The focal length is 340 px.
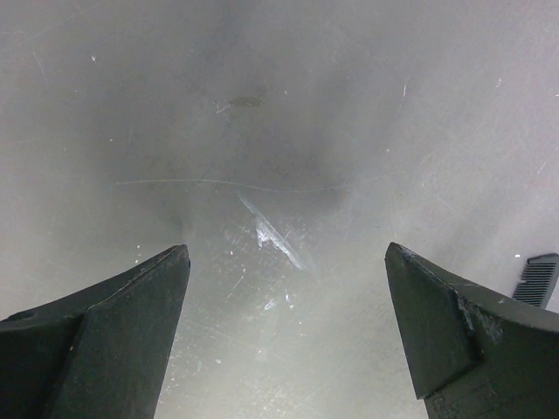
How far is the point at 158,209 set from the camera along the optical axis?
150mm

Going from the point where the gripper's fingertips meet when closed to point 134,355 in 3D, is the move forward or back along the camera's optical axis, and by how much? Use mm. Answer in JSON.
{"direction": "back", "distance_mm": 51}

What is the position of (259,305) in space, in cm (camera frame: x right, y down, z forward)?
(-1.3, 5.1, 18.3)

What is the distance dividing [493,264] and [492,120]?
0.315ft

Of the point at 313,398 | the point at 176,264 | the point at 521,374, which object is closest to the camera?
the point at 521,374

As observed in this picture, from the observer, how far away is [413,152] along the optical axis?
172mm

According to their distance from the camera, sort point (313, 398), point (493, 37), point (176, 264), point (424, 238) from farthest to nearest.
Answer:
1. point (313, 398)
2. point (424, 238)
3. point (493, 37)
4. point (176, 264)

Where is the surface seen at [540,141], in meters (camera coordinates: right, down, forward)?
(0.145, -0.039, 0.191)

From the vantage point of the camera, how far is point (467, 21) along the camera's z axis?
0.505 feet

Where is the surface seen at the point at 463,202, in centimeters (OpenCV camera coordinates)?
(10.2, -0.5, 19.3)

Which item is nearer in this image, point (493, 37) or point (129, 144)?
point (129, 144)

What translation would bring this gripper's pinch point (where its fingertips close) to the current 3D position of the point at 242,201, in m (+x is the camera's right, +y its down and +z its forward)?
(-0.020, -0.023, 0.010)

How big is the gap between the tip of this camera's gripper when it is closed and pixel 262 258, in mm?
27

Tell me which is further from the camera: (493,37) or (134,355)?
(493,37)

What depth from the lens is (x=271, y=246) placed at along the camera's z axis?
0.564ft

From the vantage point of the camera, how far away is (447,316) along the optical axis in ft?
0.302

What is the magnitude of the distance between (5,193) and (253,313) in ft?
0.406

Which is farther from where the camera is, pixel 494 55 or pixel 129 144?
pixel 494 55

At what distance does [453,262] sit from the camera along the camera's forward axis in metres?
0.209

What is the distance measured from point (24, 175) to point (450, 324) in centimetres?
15.7

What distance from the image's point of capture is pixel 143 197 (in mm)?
146

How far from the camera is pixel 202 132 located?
0.143m

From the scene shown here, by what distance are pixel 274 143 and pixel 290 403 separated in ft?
0.554

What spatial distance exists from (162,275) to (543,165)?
8.52 inches

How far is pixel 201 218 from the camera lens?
0.157m

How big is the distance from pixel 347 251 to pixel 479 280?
10.4 centimetres

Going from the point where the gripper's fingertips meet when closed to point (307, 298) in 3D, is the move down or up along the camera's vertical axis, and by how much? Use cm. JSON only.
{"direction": "down", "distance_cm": 3.0}
